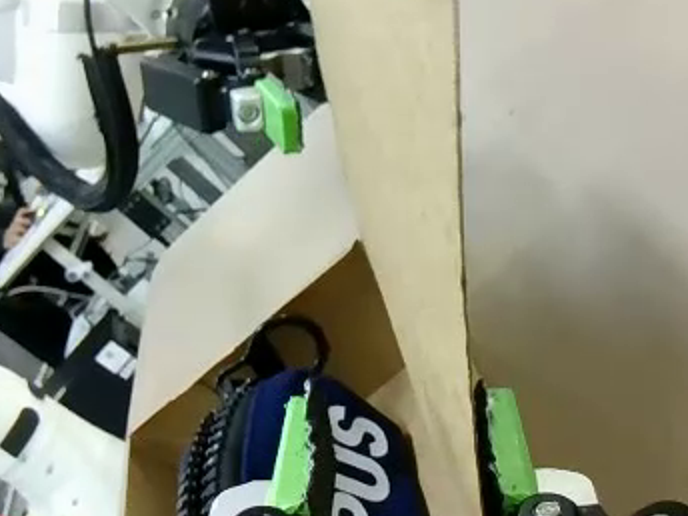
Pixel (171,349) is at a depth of 68.9 cm.
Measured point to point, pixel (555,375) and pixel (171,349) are 44.4 cm apart.
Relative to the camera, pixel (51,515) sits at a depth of 72.1 cm.
